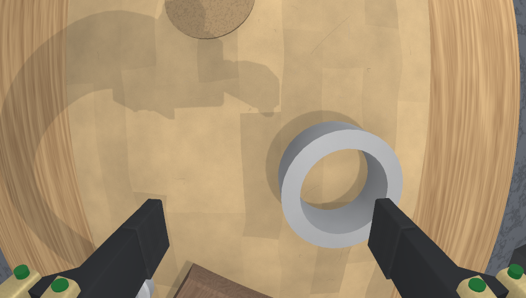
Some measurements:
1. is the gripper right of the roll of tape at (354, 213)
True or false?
False.
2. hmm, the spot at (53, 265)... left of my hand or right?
Left.
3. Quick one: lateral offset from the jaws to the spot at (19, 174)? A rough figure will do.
34 cm to the left.
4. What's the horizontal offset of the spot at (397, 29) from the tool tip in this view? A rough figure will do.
13 cm to the right.
